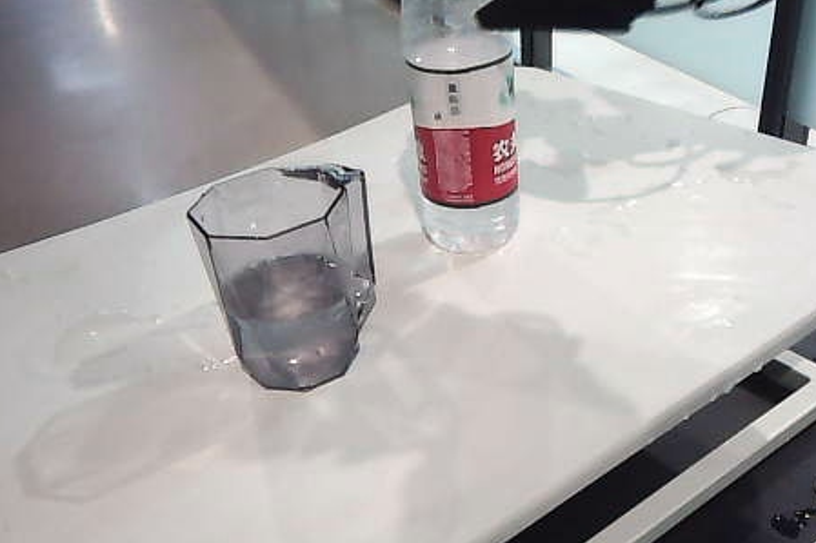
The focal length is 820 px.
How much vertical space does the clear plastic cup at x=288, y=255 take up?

about 4.0 in

